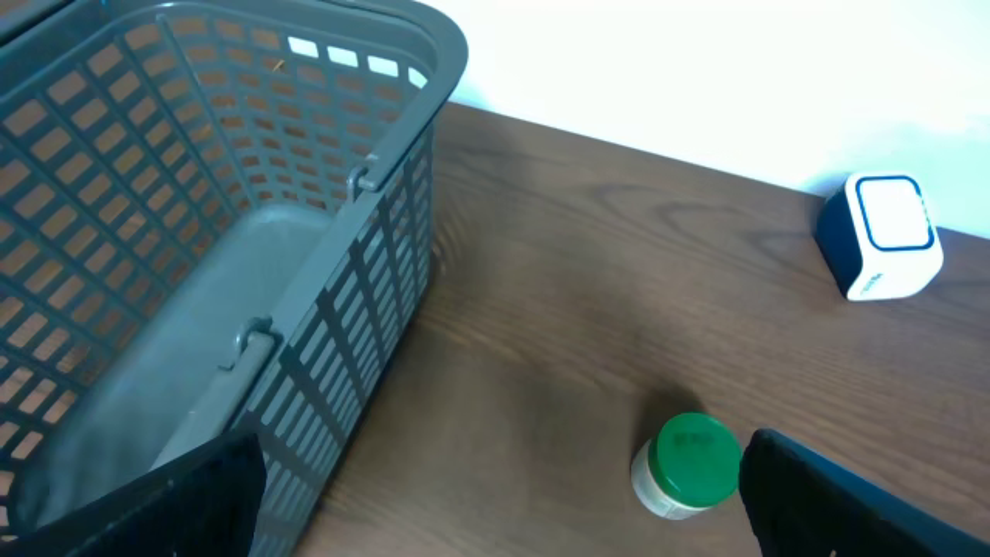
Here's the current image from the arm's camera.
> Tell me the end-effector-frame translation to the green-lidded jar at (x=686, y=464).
right: 0.139 m, down: 0.216 m, forward: 0.203 m
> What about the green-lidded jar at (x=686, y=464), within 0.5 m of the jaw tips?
yep
